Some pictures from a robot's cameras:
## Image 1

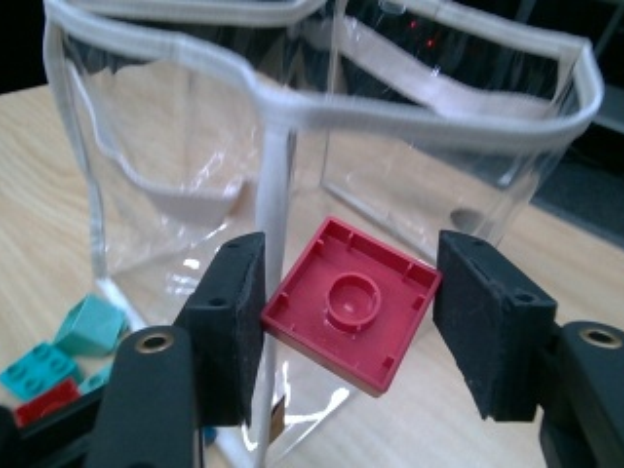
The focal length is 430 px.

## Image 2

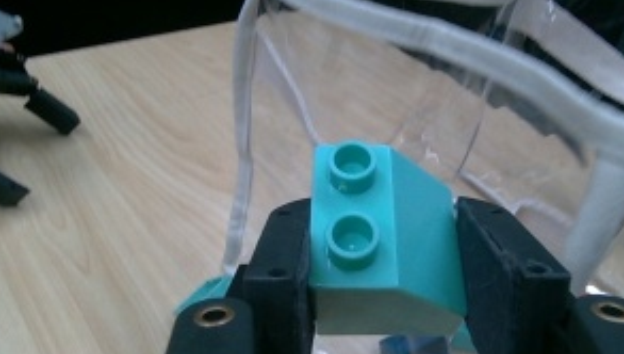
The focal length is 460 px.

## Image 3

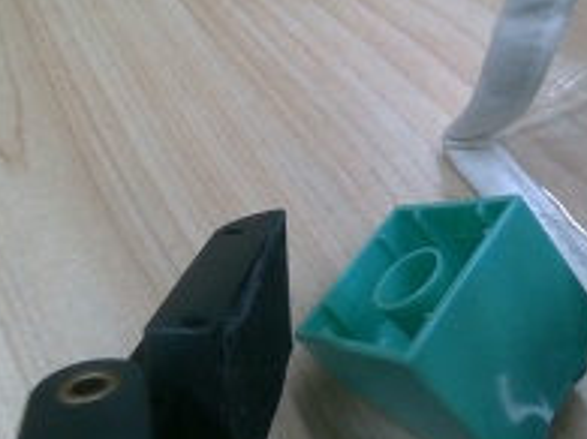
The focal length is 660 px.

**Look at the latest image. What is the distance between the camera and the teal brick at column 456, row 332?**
0.087m.

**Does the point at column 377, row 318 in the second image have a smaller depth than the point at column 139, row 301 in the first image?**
Yes.

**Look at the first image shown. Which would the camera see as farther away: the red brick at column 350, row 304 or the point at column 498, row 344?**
The red brick at column 350, row 304.

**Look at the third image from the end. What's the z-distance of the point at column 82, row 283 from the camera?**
0.335m.

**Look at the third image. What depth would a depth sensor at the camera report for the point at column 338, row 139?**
0.141m.

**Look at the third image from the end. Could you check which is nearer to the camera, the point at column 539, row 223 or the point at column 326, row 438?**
The point at column 326, row 438.

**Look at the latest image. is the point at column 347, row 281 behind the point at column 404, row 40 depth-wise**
No.

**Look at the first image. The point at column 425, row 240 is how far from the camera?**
0.408m.

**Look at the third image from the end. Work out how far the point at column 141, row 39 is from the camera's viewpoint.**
0.178m.

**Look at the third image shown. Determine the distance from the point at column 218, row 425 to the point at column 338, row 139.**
0.083m.

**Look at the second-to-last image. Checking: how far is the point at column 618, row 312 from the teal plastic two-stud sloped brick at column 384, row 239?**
0.041m.

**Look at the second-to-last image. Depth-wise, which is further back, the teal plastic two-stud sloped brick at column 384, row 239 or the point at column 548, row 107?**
The point at column 548, row 107.

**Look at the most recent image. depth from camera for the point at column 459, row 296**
0.088m.

